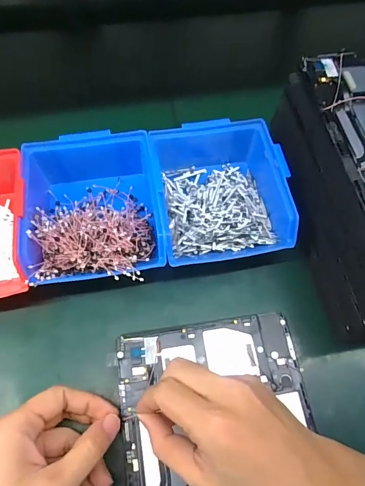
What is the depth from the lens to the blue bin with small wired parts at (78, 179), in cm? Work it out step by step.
Edge pixels: (89, 132), (89, 280)
Real size across the line of sight: about 14.4 cm
Size in pixels = 280 - 132 = 148 px
Focal length: about 360 px
Distance from the camera = focal length * real size / size in pixels = 360 * 14.4 / 148 = 35.0 cm
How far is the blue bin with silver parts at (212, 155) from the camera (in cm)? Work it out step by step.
Edge pixels: (215, 120), (239, 259)
Real size across the line of sight: about 14.5 cm
Size in pixels = sqrt((239 - 215)^2 + (259 - 120)^2) = 141 px
Distance from the camera = focal length * real size / size in pixels = 360 * 14.5 / 141 = 37.0 cm
